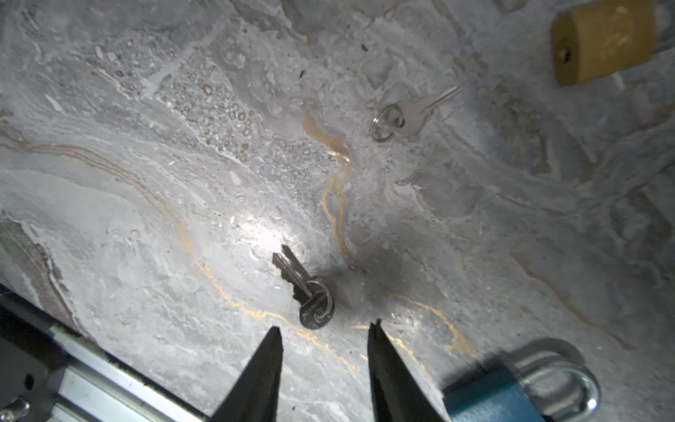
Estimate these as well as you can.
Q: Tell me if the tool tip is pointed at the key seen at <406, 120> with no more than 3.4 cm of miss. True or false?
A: false
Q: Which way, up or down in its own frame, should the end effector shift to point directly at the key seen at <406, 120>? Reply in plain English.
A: To aim directly at the key seen at <406, 120>, the end effector must shift, in its own frame, up.
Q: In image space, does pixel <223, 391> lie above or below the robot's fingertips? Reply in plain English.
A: Pixel <223, 391> appears below the robot's fingertips in the photo.
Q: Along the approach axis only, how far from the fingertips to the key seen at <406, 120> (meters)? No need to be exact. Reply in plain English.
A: The forward distance from the fingertips along the gripper's pointing direction to the key seen at <406, 120> is 0.05 m.
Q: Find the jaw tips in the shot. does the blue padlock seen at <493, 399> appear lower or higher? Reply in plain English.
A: The blue padlock seen at <493, 399> is lower in the shot.
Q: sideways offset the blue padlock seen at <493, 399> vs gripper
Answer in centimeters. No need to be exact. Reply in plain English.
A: Seen from the wrist camera, the blue padlock seen at <493, 399> is offset from the fingertips by 8 cm to the right.
